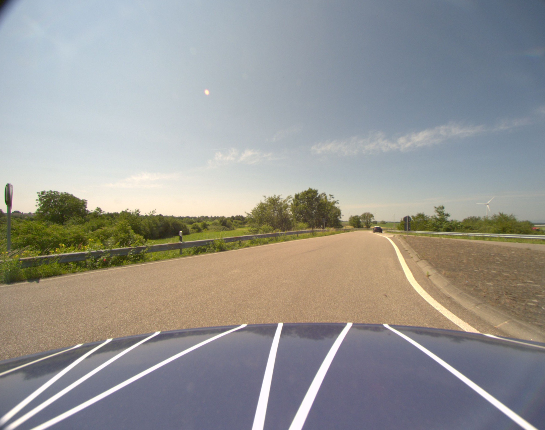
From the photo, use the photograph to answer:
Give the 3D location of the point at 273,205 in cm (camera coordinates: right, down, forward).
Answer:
(16, -117, 2613)

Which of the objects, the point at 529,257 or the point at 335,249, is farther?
the point at 335,249

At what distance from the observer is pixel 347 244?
1375 centimetres

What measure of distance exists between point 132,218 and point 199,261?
188ft

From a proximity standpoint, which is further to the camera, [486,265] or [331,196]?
[331,196]

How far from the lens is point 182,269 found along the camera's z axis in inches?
284

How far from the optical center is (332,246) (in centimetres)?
1256

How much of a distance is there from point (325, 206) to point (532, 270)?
3759 centimetres

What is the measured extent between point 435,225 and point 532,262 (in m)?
33.7

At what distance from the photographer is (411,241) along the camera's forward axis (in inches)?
523

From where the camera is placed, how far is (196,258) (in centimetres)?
941

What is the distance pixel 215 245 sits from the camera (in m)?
10.7

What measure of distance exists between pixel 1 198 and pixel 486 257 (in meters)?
15.6

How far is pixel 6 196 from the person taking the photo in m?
6.35

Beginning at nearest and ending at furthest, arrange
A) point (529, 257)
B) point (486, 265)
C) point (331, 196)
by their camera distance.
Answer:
1. point (486, 265)
2. point (529, 257)
3. point (331, 196)

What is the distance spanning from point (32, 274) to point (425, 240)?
18786mm

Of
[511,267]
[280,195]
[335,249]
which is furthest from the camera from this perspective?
[280,195]

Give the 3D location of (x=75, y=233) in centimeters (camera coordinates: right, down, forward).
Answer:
(-949, 93, 1031)

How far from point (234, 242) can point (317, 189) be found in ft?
92.8

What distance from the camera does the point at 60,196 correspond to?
57204mm

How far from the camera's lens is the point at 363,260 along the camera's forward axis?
8.07 m

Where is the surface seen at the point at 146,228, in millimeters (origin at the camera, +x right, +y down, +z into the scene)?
(-35850, 3895, 60151)

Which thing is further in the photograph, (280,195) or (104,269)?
(280,195)
